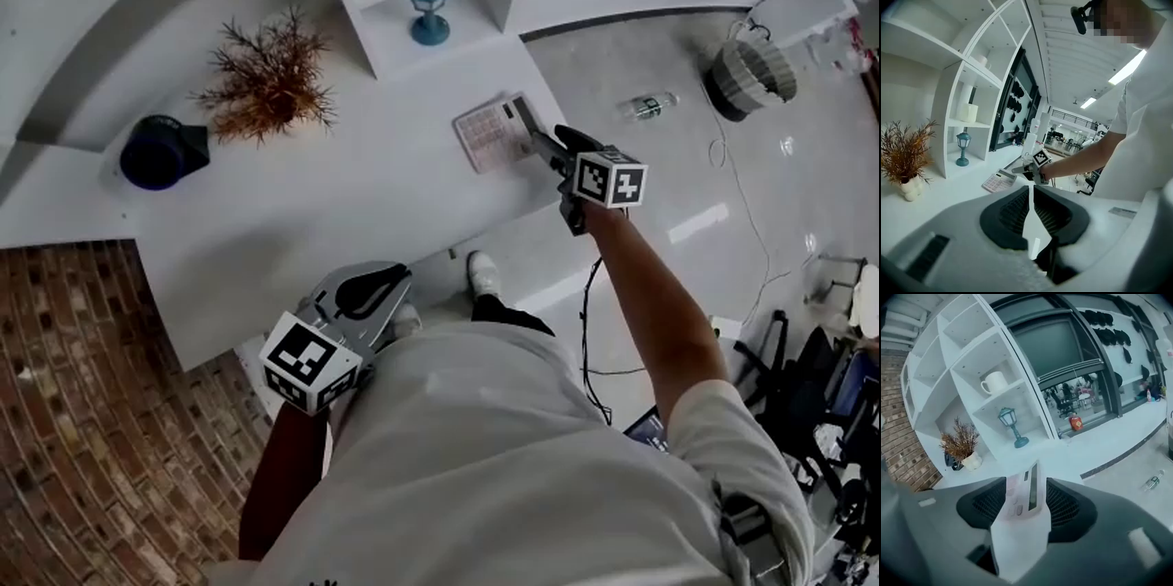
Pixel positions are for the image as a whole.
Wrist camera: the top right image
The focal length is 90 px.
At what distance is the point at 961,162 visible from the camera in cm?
41.2

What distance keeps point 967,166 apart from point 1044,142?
12.728 feet

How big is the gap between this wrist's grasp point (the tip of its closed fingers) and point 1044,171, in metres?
0.285

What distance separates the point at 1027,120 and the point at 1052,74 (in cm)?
175.0

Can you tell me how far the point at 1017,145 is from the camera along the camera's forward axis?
264.4cm

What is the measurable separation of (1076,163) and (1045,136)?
3791mm

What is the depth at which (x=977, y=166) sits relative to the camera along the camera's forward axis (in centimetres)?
46.9

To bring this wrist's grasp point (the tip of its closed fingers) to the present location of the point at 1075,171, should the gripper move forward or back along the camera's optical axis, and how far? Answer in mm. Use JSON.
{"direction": "forward", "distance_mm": 226}

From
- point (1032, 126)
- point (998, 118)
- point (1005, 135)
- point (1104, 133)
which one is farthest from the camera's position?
point (1104, 133)

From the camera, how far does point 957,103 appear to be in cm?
48.6

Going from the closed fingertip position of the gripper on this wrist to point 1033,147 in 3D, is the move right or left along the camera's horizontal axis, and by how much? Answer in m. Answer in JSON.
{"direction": "right", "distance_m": 0.198}

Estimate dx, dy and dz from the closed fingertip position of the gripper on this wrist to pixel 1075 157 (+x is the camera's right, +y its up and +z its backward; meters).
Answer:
(0.200, 0.002, -0.227)

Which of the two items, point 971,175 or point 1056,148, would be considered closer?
point 971,175

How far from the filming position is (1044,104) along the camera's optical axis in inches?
146.33

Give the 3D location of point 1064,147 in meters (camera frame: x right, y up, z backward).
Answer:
(2.136, -0.115, -4.618)

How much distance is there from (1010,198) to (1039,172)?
318mm

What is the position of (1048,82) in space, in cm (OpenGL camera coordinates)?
(78.6, 226.2, -262.5)

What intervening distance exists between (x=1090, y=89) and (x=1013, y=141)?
2.992 metres

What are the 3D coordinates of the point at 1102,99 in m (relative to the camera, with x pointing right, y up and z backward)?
(2.575, 1.582, -2.149)

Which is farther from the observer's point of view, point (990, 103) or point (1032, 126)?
point (1032, 126)

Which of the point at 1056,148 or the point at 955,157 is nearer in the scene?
the point at 955,157

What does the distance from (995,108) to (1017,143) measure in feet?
7.090

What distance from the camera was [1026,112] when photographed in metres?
2.827

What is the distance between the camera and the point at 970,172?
0.404 meters

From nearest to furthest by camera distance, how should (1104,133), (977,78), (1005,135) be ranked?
(977,78)
(1005,135)
(1104,133)

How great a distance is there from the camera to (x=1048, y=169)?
0.376 metres

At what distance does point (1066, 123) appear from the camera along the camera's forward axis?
4842mm
